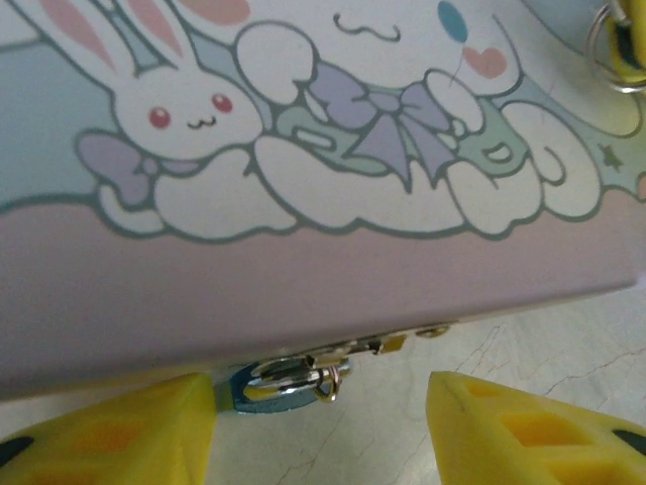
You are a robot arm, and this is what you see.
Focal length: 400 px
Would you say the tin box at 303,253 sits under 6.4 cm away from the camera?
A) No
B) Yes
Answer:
B)
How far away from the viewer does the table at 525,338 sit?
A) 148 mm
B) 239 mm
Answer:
A)
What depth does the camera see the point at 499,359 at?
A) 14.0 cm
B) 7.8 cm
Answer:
A)
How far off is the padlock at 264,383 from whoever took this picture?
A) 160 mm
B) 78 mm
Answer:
B)
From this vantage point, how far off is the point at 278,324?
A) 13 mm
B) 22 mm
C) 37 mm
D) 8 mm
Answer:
C)
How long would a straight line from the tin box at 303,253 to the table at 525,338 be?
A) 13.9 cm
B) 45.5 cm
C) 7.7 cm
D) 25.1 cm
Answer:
A)
